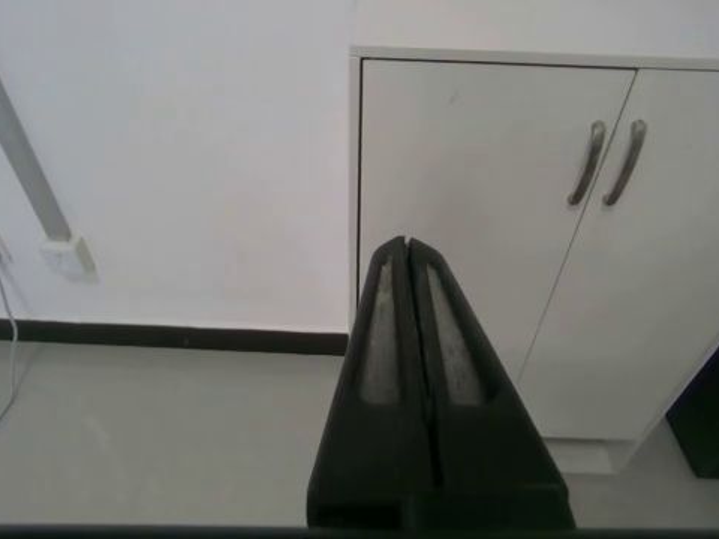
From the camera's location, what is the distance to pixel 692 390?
79.7cm

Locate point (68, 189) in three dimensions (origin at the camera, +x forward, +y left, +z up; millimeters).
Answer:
(745, 437, 120)

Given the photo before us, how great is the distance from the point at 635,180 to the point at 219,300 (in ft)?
2.23

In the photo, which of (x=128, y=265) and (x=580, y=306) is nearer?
(x=580, y=306)

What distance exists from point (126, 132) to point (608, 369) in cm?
70.6

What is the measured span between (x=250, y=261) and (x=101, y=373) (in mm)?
377

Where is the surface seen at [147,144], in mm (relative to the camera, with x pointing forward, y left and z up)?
(691, 296, 174)

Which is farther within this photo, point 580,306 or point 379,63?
point 580,306

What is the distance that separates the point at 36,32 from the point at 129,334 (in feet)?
1.74

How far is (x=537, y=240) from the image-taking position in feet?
1.56

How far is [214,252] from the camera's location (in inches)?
31.93

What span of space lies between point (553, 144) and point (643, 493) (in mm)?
666

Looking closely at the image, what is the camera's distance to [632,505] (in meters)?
0.77

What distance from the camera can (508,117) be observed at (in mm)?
394

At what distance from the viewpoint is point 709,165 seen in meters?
0.42

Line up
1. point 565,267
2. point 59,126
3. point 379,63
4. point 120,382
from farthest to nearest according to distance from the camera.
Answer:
point 120,382 > point 59,126 > point 565,267 > point 379,63

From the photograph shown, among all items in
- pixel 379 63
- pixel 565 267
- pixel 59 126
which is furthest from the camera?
pixel 59 126

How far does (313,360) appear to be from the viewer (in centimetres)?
93.8

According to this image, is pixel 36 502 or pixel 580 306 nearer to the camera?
pixel 580 306

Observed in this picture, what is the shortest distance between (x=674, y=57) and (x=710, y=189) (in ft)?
0.45

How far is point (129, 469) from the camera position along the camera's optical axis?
792mm

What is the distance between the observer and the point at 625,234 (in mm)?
472

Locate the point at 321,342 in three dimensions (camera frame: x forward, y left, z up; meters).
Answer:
(0.928, 0.073, -0.136)
